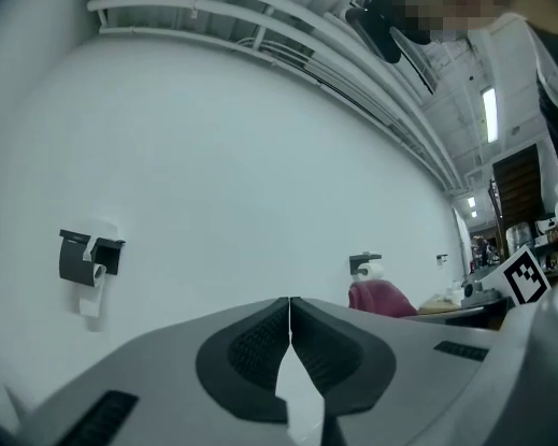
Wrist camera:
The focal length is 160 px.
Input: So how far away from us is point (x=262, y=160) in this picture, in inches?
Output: 28.3 in
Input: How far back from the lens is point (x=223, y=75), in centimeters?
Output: 77.1 cm
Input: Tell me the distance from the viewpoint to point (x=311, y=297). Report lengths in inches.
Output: 25.1 in
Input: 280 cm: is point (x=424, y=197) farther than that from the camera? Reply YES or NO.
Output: NO
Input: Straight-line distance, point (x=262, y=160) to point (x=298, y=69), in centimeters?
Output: 101.6 cm
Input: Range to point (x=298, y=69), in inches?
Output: 39.5 in
